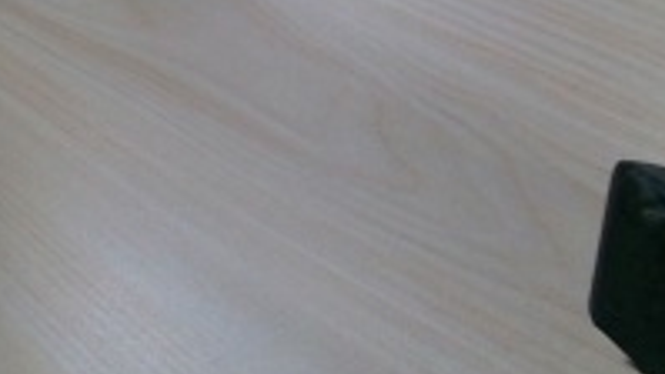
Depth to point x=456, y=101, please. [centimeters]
Approximately 21.2cm

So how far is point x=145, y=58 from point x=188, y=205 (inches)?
Approximately 2.4in

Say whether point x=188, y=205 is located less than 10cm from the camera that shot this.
Nope

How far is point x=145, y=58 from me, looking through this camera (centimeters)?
Approximately 22.3cm

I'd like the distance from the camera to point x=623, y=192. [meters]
Approximately 0.094m

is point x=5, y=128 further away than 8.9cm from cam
Yep

